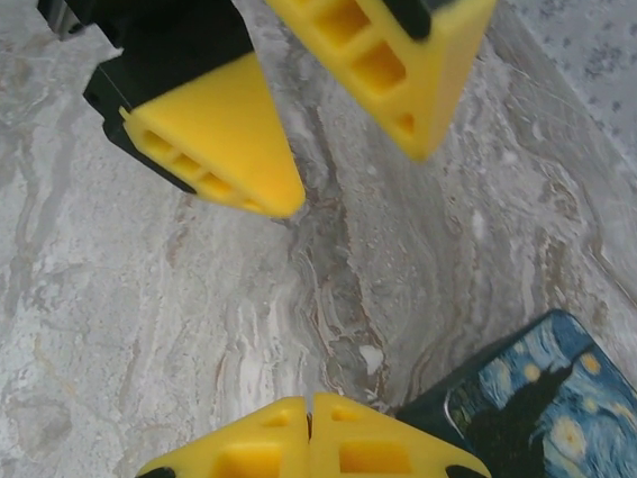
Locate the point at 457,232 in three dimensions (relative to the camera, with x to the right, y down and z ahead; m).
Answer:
(0.129, -0.006, 0.413)

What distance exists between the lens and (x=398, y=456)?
7.0 centimetres

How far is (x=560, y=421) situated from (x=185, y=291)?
0.26 meters

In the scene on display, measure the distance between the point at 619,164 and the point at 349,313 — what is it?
0.42m

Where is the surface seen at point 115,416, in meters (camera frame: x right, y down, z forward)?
(-0.126, 0.110, 0.263)

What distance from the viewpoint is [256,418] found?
0.258ft

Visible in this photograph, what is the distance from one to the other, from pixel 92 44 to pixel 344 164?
0.26 metres

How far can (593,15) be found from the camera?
57.7 centimetres

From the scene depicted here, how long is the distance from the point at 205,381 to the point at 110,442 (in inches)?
2.57

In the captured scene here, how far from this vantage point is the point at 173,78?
0.458 feet

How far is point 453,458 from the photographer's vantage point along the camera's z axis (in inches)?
2.54

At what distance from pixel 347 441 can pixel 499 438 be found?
0.708 ft

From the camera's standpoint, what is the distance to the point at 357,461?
0.07m

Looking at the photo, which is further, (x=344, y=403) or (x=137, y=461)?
(x=137, y=461)

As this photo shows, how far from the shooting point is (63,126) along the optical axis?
352 millimetres

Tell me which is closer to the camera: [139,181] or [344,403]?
[344,403]

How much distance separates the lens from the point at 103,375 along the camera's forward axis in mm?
273

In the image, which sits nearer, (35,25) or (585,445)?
(585,445)

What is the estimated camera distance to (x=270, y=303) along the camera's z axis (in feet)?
1.08

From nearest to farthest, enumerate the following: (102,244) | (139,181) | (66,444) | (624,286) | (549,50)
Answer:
1. (66,444)
2. (102,244)
3. (139,181)
4. (624,286)
5. (549,50)

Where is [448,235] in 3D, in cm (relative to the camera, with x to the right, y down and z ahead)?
(12.0, -0.3, 40.8)

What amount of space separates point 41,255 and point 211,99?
22.6cm

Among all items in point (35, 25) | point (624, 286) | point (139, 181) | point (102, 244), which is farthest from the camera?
point (624, 286)
